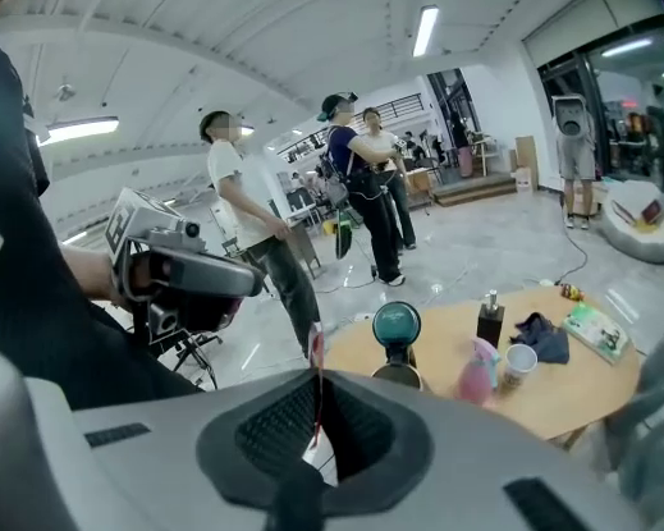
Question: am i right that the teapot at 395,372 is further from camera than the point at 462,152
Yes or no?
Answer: no

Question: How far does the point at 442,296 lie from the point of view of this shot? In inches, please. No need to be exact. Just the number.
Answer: 53

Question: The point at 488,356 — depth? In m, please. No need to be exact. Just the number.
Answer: 0.27

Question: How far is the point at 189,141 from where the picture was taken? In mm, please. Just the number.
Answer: 2547

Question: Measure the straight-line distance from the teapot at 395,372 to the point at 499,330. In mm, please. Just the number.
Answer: 301

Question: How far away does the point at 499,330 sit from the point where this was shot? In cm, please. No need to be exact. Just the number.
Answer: 37

